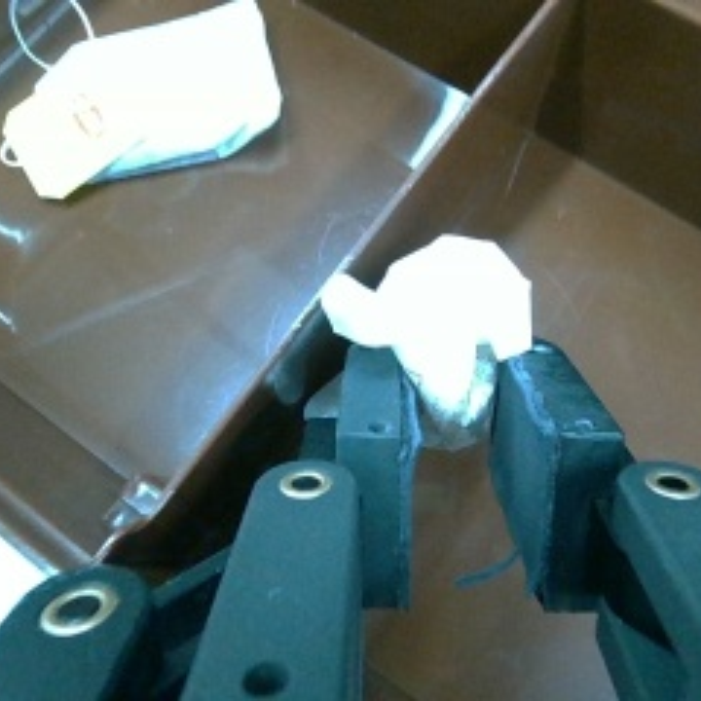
**Question:** check: width of the paper tag at pixel (77,144) < 10 millimeters?
**Answer:** no

**Question:** Looking at this photo, what's the depth of the paper tag at pixel (77,144)? No need to be exact.
**Answer:** 148 millimeters

